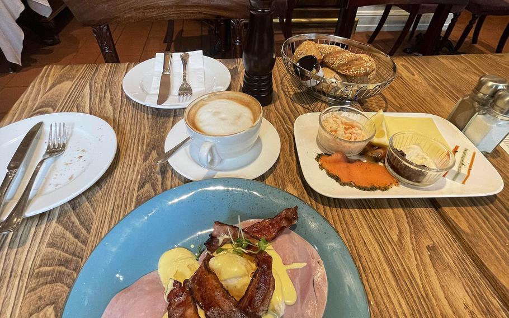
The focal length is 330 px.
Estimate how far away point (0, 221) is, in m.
0.373
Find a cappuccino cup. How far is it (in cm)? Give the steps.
Pixel: (222, 126)
Edges: (194, 146), (257, 101)
Span in the image = sqrt((257 - 194)^2 + (146 - 101)^2) = 77 px
Actual span ≈ 10.4 cm
Distance = focal length * actual span / span in the image = 330 * 10.4 / 77 = 44.6 cm
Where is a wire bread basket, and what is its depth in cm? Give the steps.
Pixel: (338, 86)
Edges: (283, 60), (391, 80)
Span in the image = sqrt((391 - 283)^2 + (80 - 60)^2) = 110 px
Actual span ≈ 19.2 cm
Distance = focal length * actual span / span in the image = 330 * 19.2 / 110 = 57.6 cm
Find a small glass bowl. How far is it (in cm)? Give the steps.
Pixel: (415, 169)
Edges: (387, 153), (453, 165)
Span in the image = sqrt((453 - 387)^2 + (165 - 153)^2) = 67 px
Actual span ≈ 9.3 cm
Distance = focal length * actual span / span in the image = 330 * 9.3 / 67 = 45.8 cm
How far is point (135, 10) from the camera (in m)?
0.745
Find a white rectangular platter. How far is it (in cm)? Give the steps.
Pixel: (438, 190)
Edges: (298, 156), (500, 176)
Span in the image = sqrt((500 - 298)^2 + (176 - 156)^2) = 203 px
Actual span ≈ 27.3 cm
Distance = focal length * actual span / span in the image = 330 * 27.3 / 203 = 44.4 cm
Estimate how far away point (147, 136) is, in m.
0.511
